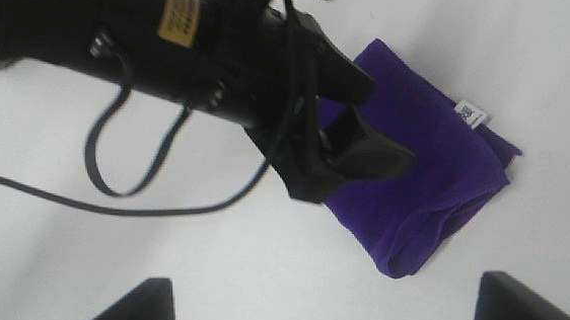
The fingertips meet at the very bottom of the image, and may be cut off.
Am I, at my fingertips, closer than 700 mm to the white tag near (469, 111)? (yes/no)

Yes

